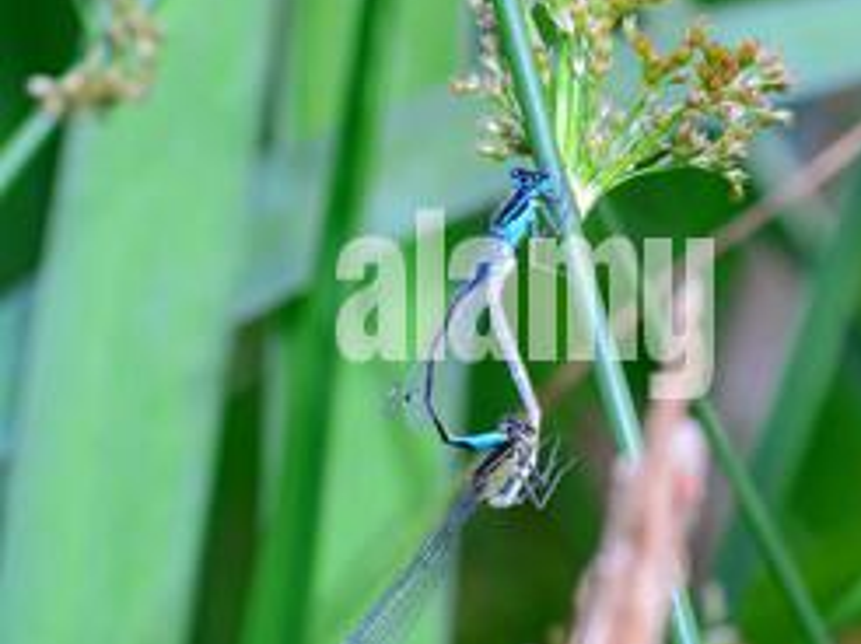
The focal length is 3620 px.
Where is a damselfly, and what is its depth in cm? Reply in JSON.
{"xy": [488, 302], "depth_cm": 26.9}
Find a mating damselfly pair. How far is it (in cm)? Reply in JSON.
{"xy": [495, 446], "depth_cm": 27.7}
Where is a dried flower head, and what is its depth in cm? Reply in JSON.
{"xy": [610, 15], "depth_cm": 26.3}
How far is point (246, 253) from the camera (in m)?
0.42
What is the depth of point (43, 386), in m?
0.41
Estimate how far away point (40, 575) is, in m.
0.40
